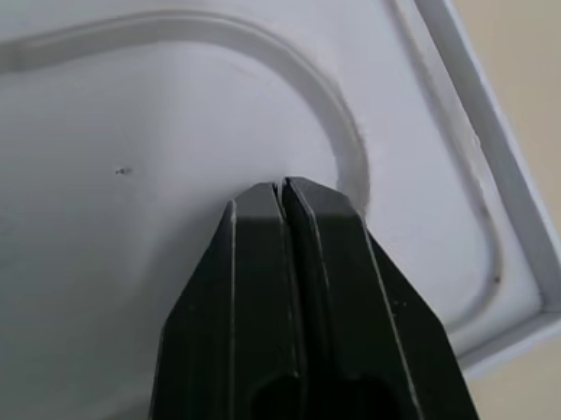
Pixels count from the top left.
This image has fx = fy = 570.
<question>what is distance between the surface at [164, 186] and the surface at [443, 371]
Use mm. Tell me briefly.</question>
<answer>The real-world distance between the surface at [164, 186] and the surface at [443, 371] is approximately 57 mm.</answer>
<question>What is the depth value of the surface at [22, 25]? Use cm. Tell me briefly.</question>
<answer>From the viewpoint of this photo, the surface at [22, 25] is 9.6 cm away.</answer>
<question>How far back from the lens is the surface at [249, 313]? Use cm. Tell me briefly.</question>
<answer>The surface at [249, 313] appears at a camera distance of 6.2 cm.</answer>
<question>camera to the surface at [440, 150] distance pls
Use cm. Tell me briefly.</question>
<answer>The surface at [440, 150] is at a depth of 11.7 cm.</answer>
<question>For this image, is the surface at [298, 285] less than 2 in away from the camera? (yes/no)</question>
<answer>no</answer>
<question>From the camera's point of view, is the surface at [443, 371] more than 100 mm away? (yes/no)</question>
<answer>no</answer>
